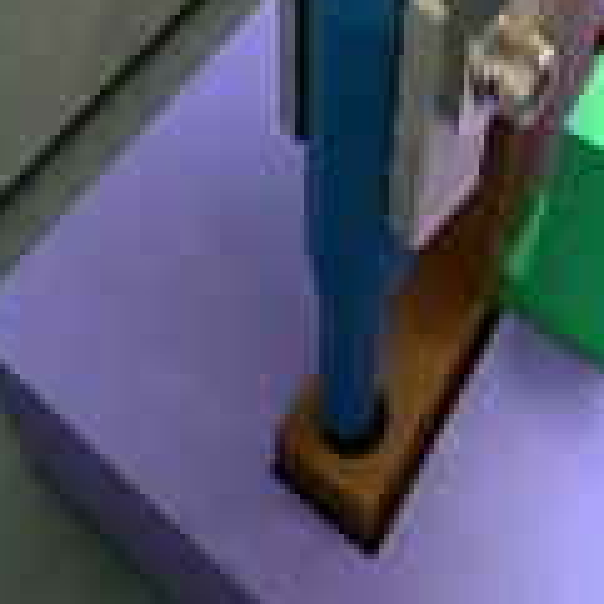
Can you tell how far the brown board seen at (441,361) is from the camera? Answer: approximately 21.3 cm
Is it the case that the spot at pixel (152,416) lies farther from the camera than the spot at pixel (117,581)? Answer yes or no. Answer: no
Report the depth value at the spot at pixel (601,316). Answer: approximately 21.2 cm
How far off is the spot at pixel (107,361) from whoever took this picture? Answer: approximately 22.9 cm
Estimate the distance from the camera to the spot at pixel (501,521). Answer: approximately 20.1 cm
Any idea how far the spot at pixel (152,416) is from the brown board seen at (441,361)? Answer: approximately 8.1 cm
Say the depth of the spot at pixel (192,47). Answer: approximately 38.5 cm
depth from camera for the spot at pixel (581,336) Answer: approximately 22.1 cm
